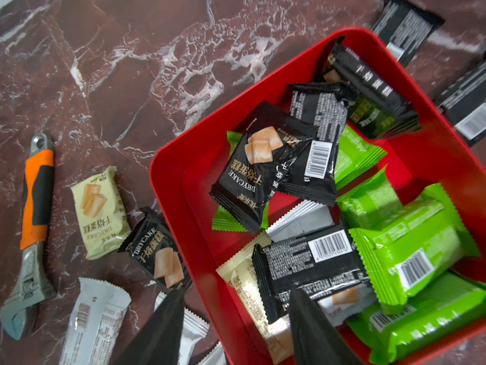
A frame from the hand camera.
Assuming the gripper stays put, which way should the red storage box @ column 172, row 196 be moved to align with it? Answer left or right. right
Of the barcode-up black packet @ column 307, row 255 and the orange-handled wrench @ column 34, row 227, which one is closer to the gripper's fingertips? the barcode-up black packet
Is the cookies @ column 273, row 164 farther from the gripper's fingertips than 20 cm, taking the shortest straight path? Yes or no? no
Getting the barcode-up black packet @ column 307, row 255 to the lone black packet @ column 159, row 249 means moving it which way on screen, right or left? left
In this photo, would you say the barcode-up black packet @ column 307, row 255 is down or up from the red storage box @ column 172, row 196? down
